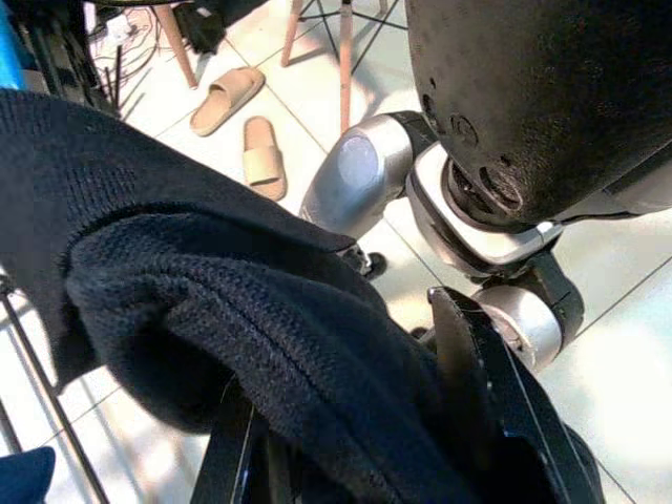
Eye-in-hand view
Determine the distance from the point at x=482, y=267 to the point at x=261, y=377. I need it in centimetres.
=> 32 centimetres
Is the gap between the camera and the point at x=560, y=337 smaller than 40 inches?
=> Yes
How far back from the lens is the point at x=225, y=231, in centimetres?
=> 8 centimetres
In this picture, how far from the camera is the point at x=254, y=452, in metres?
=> 0.07 metres
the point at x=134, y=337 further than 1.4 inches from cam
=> Yes
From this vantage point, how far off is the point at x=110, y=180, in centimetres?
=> 7 centimetres
